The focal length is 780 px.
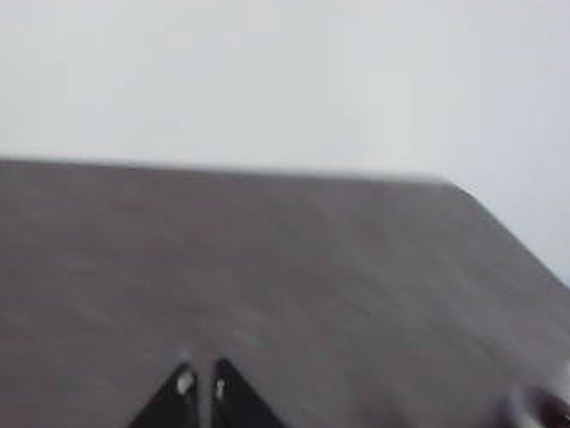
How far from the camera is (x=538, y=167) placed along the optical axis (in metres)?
1.405

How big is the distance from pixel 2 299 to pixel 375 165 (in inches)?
25.84

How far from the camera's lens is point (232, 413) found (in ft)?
0.335

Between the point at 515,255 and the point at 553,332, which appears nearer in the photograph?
the point at 553,332

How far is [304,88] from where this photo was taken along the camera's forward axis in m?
0.985

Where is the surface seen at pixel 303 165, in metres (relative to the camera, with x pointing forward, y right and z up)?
(1.086, 0.025, 0.067)

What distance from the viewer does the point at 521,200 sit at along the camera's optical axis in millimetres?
1452

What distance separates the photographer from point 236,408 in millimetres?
104

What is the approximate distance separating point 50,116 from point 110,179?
103 millimetres

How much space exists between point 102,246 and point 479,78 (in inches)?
25.35

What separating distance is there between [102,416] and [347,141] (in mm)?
606

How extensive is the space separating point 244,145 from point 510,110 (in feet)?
1.569

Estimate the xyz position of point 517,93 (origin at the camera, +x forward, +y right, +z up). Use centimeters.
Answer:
(122.9, 35.1, 18.4)

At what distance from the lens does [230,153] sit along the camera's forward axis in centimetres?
99.7

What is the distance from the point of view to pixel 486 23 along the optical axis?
1.082 meters

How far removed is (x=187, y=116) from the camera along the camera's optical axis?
916 millimetres

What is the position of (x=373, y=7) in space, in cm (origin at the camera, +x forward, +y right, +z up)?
(95.2, 10.6, 24.9)

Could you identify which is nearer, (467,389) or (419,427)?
(419,427)

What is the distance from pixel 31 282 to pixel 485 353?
0.518 m

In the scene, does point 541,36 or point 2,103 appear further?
point 541,36

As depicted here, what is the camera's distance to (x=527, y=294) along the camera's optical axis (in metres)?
1.076

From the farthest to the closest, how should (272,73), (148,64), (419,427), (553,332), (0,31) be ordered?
(553,332) → (272,73) → (148,64) → (419,427) → (0,31)

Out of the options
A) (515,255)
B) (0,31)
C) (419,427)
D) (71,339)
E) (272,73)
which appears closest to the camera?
(71,339)
